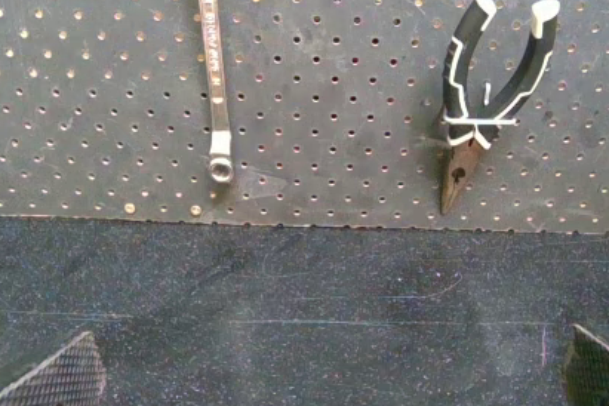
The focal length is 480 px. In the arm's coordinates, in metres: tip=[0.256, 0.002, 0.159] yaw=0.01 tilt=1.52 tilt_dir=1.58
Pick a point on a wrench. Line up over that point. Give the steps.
Wrench: pixel (209, 46)
Spot straight below the gripper: below the image
Gap right in the image ≈ -0.086 m
Gap up in the image ≈ 0.235 m
Image right, in the arm's axes = (cos(yaw), sin(yaw)) = (cos(0.01), sin(0.01)) = (1.000, 0.010)
Image up, in the arm's axes = (-sin(yaw), cos(yaw)) = (-0.010, 1.000)
Move = gap right × image right + gap up × image up = -0.086 × (1.000, 0.010) + 0.235 × (-0.010, 1.000) = (-0.088, 0.234) m
New position = tip + move = (0.256, 0.002) + (-0.088, 0.234) = (0.168, 0.236) m
Length of the move = √((-0.088)² + 0.234²) = 0.250 m
Lined up to begin with (within 0.02 m)? 0.250 ≥ 0.02, so no
